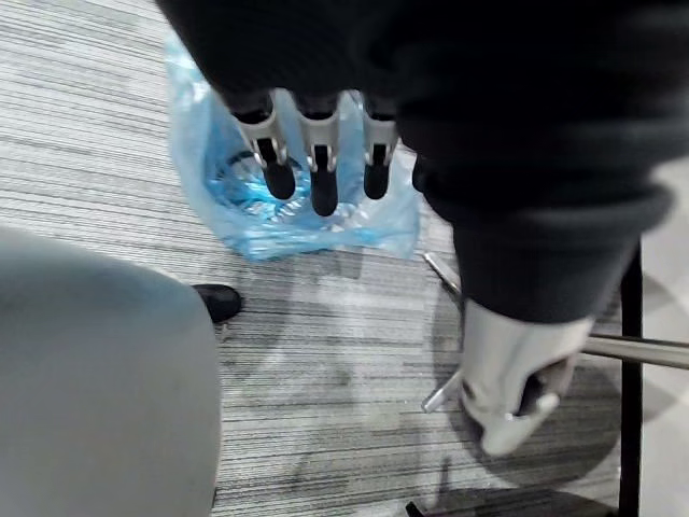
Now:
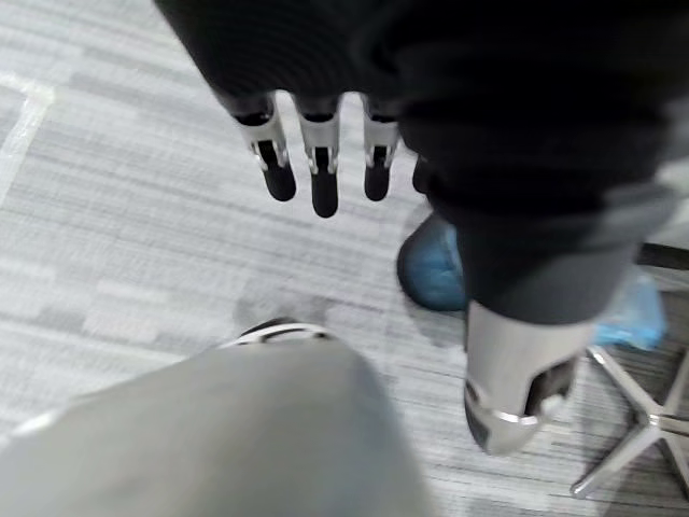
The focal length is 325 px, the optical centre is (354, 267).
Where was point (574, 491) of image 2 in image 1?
[426, 409]
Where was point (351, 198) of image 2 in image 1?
[144, 117]
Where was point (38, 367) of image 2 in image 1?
out of view
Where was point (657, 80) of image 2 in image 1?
on the gripper
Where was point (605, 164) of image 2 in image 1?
on the gripper
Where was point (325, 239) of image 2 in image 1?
[110, 171]
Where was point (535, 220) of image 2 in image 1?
on the gripper
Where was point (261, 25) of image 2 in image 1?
on the gripper
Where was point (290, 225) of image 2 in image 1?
[56, 155]
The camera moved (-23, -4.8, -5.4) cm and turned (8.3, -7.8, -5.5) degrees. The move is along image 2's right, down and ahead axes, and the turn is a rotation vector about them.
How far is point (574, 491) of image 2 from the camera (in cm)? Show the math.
Match in image 1: (426, 409)
Lens distortion: small
Without the rotation = (426, 409) rotated by (-8.3, 7.8, 5.5) degrees = (464, 486)
Disparity in x = 464 - 574 = -110 px
Pixels from centre = 464 - 354 = 110 px
Depth = (focal length · move right - pixels from centre · move ahead) / disparity = (325 · (-23) - 110 · (-5.4)) / (-110) = (-7475 - (-594)) / (-110) = -6881 / (-110) = 62.6 cm
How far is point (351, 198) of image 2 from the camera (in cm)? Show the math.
Match in image 1: (144, 117)
Lens distortion: small
Without the rotation = (144, 117) rotated by (-8.3, 7.8, 5.5) degrees = (222, 164)
Disparity in x = 222 - 351 = -129 px
Pixels from centre = 222 - 354 = -132 px
Depth = (focal length · move right - pixels from centre · move ahead) / disparity = (325 · (-23) - (-132) · (-5.4)) / (-129) = (-7475 - 712.8) / (-129) = -8187.8 / (-129) = 63.5 cm
